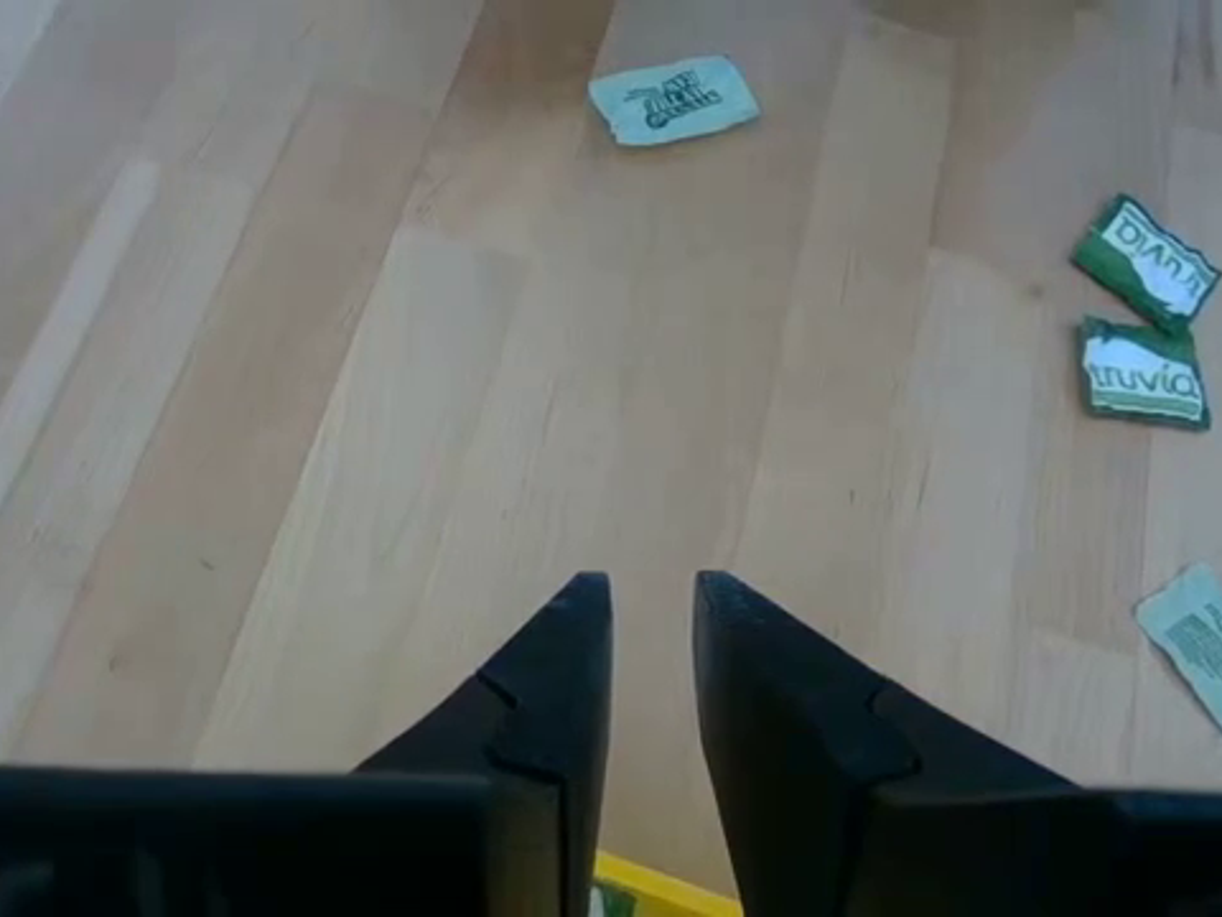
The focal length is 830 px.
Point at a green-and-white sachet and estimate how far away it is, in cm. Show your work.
Location: (1157, 271)
Edge pixels: (1093, 224), (1202, 307)
Size in the image = sqrt((1202 - 1093)^2 + (307 - 224)^2) = 137 px
Physical size: about 5.2 cm
Depth = focal length * physical size / size in the image = 830 * 5.2 / 137 = 31.5 cm
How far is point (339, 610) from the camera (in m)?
0.247
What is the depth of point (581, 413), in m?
0.275
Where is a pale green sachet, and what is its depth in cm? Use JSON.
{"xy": [1195, 622], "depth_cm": 28.1}
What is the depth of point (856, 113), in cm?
32.4
